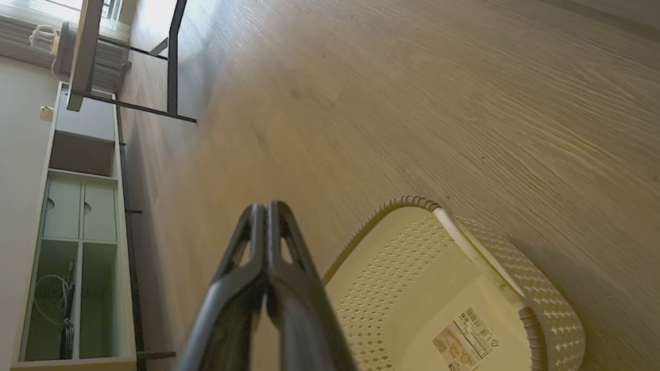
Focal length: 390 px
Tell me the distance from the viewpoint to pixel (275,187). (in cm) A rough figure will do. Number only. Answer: 100
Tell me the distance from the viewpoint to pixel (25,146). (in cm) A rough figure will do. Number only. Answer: 203
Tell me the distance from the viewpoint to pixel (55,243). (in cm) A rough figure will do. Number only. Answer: 138
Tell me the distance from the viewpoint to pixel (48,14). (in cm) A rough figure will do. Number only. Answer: 271
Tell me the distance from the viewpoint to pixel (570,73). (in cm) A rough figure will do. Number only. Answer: 49
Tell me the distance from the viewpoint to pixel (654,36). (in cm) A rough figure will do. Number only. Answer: 42
